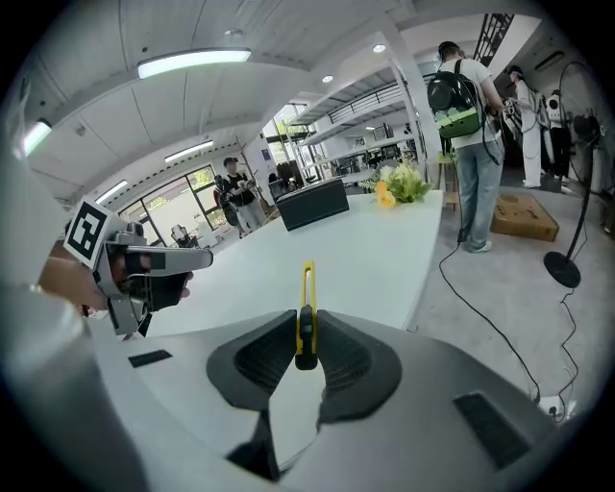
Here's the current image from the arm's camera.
The spot at pixel (400, 244) is how far from the camera? The estimated depth of the spot at pixel (400, 244) from the camera is 21.3 centimeters.
Is the separation between the spot at pixel (218, 157) and the camera under 200 centimeters? (Y/N) N.
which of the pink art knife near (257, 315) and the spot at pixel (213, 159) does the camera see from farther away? I'd need a view that shows the pink art knife, and this one doesn't.
Find a slim yellow utility knife and give the pixel. (306, 298)
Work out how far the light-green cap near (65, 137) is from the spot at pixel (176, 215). I can't find the light-green cap in this picture.
